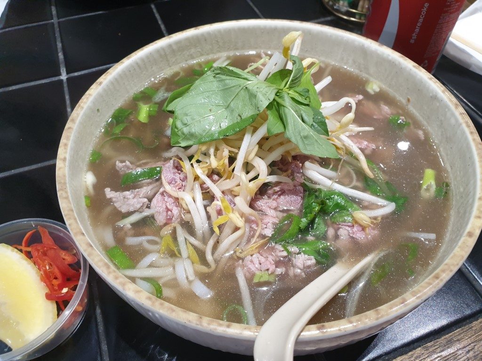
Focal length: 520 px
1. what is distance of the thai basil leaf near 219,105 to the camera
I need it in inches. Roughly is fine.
Around 10 in.
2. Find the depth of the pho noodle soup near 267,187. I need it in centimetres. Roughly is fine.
Around 27 cm.
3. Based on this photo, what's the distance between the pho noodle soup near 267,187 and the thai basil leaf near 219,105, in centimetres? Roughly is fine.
Around 5 cm.
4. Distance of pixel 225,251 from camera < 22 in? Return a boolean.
True
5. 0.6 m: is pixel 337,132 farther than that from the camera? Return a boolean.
False
